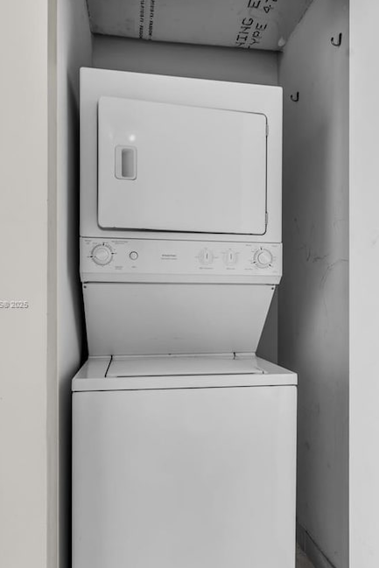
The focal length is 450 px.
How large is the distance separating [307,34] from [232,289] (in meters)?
1.38

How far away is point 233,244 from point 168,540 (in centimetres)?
106

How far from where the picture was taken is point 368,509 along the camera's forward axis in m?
1.33

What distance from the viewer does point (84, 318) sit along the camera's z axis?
198cm

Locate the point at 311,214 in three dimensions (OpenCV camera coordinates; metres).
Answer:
(0.59, -0.33, 2.21)

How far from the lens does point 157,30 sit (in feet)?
8.03

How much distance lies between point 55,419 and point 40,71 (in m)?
1.02

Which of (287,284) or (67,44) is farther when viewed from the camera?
(287,284)

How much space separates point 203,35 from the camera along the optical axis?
2485 millimetres

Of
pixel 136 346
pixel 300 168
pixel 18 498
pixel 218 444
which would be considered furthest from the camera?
pixel 300 168

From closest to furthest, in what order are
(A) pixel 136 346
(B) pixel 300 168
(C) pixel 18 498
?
(C) pixel 18 498, (A) pixel 136 346, (B) pixel 300 168

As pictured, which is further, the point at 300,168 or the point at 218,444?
the point at 300,168

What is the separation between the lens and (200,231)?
1705 millimetres

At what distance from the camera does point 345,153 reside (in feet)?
6.13

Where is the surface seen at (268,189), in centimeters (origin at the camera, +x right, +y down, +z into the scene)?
(30, -36, 176)

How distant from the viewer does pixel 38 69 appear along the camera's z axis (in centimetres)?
130

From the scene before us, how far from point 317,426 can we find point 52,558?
128 cm

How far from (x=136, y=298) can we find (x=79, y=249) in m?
0.29

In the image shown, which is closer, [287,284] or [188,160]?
[188,160]

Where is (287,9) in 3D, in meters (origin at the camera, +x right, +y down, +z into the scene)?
(0.48, -1.33, 2.25)

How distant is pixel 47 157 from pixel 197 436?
39.0 inches

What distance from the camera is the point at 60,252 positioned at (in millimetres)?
1516

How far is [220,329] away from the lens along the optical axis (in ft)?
6.15
